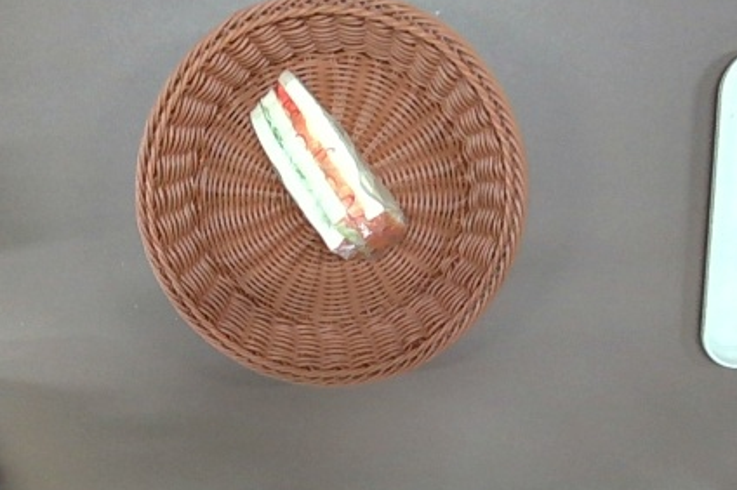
Real-world size check: the basket at column 218, row 259 or the sandwich at column 324, row 165, which is smaller? Answer: sandwich
Measured from the sandwich at column 324, row 165, is the basket at column 218, row 259 up or down in the camera frame? Answer: down
